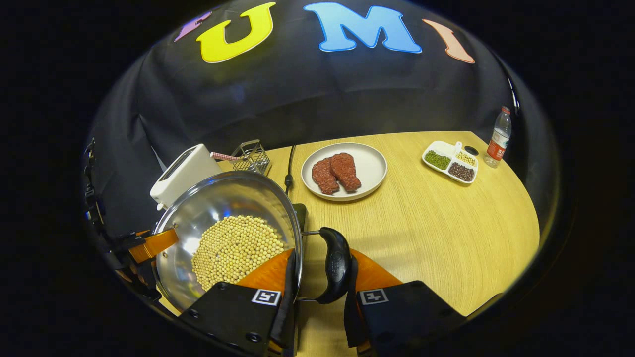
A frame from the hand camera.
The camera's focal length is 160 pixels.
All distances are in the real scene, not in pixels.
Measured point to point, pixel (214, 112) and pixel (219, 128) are 9 cm apart.
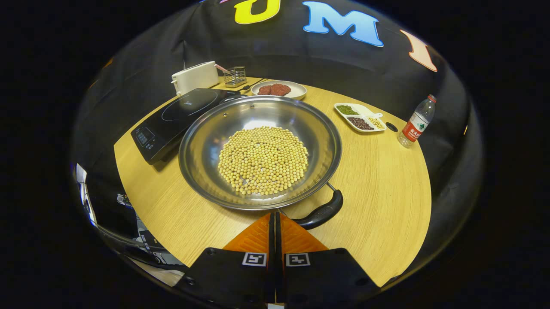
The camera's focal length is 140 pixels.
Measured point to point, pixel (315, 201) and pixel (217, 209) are 16 cm apart.
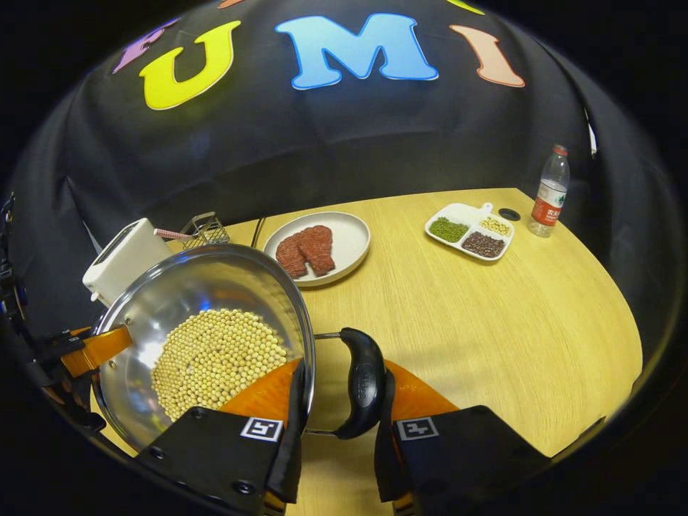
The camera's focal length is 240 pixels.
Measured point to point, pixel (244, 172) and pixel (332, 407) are 61 cm apart.
